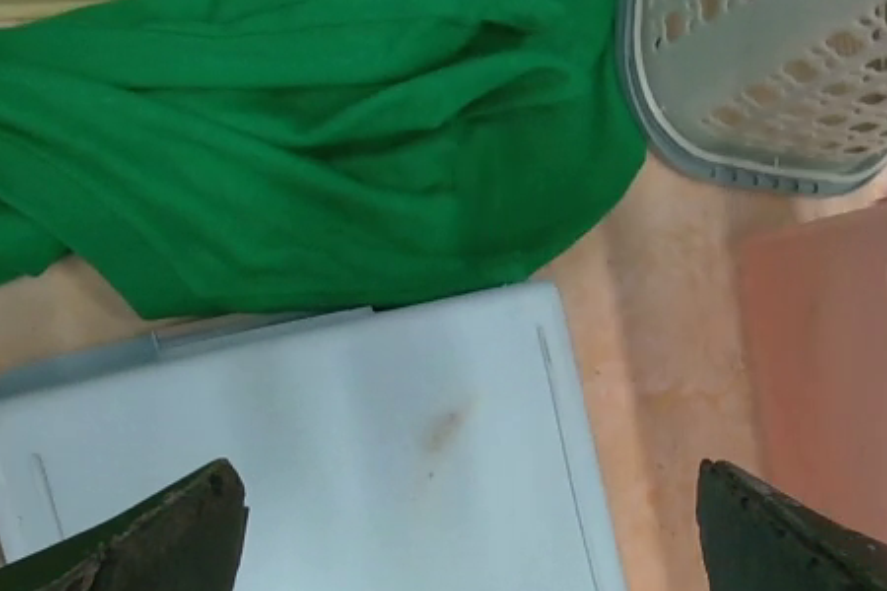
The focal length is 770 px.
Operator: Euclidean distance, fingertips → the large container at (801,38)? (in inches) Just the number.
Robot: 10.5
